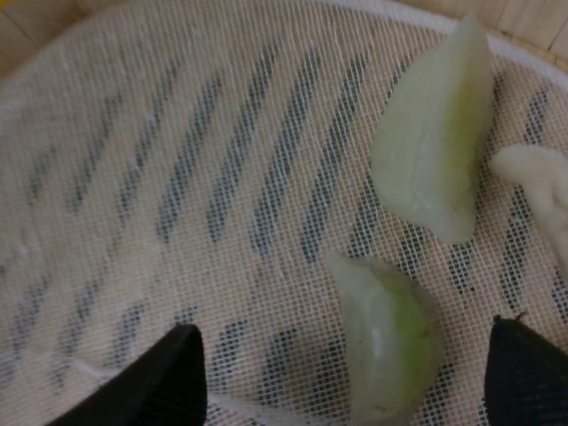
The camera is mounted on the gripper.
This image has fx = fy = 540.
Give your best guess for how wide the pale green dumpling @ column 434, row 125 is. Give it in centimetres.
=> 2.9 centimetres.
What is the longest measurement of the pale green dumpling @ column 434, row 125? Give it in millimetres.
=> 51 millimetres.
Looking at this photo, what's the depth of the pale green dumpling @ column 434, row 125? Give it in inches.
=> 5.6 inches.
